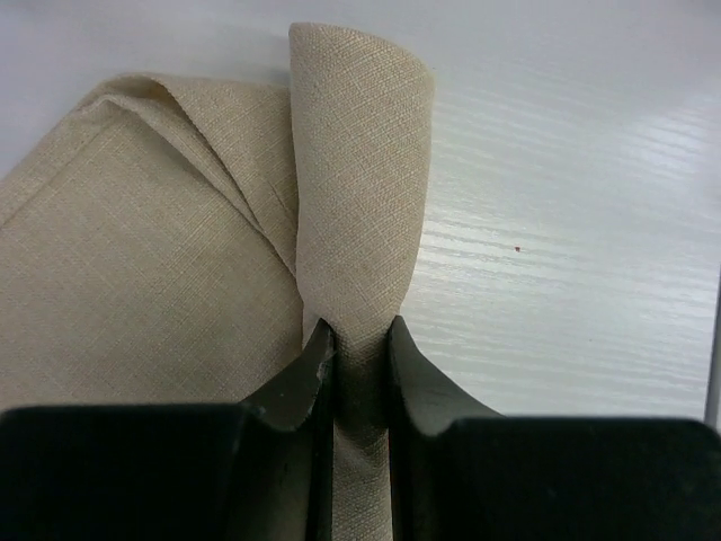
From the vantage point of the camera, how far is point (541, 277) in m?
0.175

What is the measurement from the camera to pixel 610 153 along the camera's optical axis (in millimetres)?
184

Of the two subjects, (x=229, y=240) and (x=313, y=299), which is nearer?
(x=313, y=299)

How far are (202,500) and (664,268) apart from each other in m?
0.206

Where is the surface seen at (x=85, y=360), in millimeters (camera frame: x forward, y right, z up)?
(147, -95, -30)

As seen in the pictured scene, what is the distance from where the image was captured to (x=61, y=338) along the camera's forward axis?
14.6 centimetres

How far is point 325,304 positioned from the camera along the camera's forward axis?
134 millimetres

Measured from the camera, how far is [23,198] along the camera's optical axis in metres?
0.148

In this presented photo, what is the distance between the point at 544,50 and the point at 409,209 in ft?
0.340

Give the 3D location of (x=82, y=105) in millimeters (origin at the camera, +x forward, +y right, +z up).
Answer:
(152, -99, 58)

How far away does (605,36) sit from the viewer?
18.8 centimetres

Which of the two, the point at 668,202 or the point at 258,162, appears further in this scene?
the point at 668,202

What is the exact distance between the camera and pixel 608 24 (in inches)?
7.42

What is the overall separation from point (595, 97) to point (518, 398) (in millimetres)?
129

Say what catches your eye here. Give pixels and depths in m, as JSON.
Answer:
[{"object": "napkin", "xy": [147, 282], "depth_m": 0.152}]

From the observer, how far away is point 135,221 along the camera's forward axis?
153 millimetres

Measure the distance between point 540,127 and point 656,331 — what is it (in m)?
0.097

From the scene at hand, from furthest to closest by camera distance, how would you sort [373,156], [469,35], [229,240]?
[469,35] > [229,240] > [373,156]
